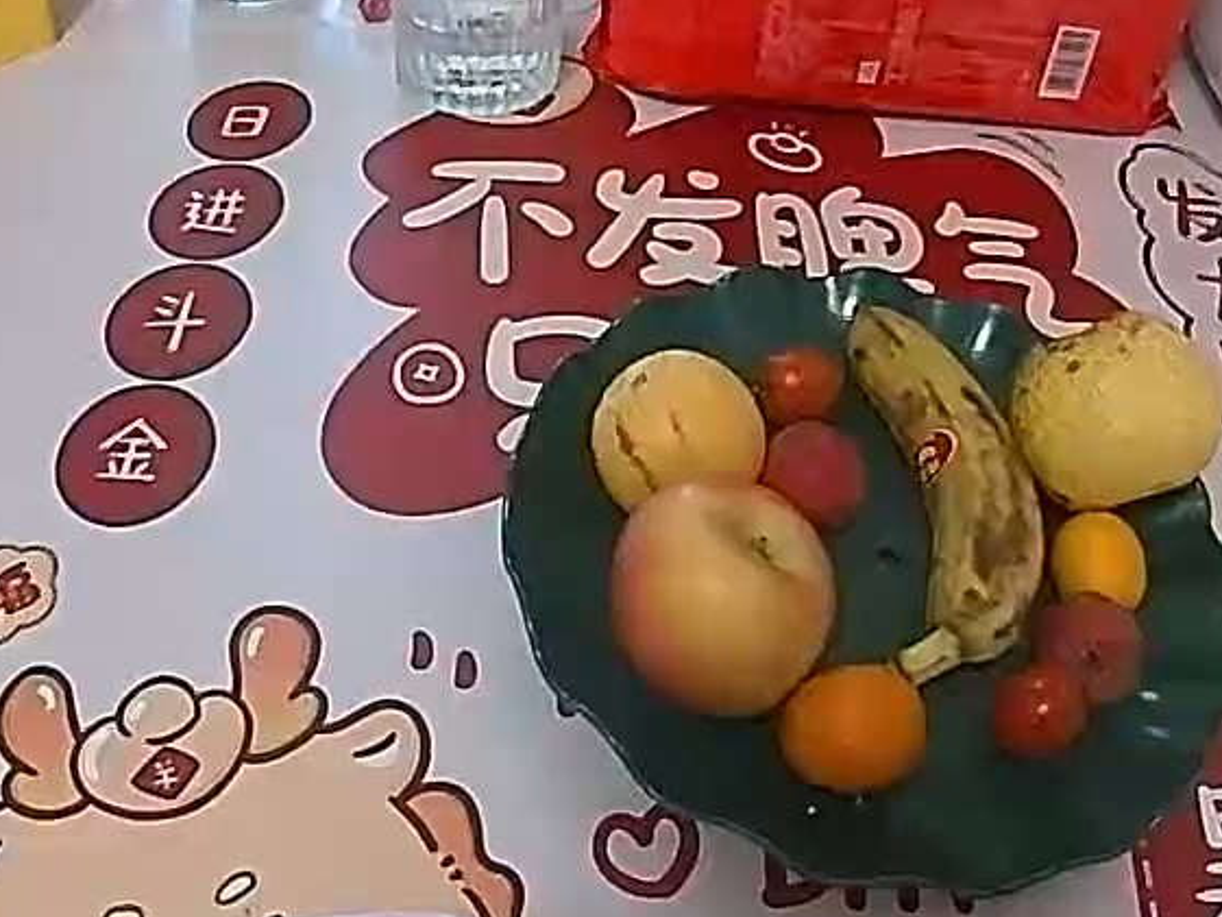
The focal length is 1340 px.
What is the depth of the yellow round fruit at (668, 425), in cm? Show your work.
True span ≈ 5.1 cm
Opposite edges: (591, 443), (758, 405)
Apparent span = √((758 − 591)² + (443 − 405)²) = 171 px
Distance from the camera = focal length × true span ÷ apparent span = 1340 × 5.1 ÷ 171 = 40.0 cm
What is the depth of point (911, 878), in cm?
32.8
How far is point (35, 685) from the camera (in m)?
0.391
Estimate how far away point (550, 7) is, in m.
0.540
